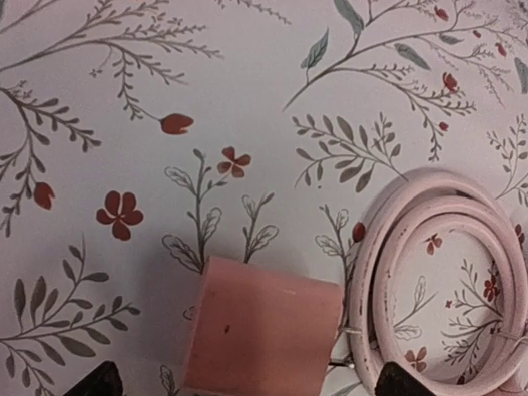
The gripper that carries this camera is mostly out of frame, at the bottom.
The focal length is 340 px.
<question>The gripper needs to line up with the pink cube socket; what side-to-side move does that take?</question>
<answer>0.5 centimetres to the right</answer>
<question>up or down in the cam view to aim at the pink cube socket</question>
<answer>up</answer>
<question>how far forward along the gripper's pointing direction is the pink cube socket relative to the finger tips</question>
<answer>0.8 centimetres</answer>
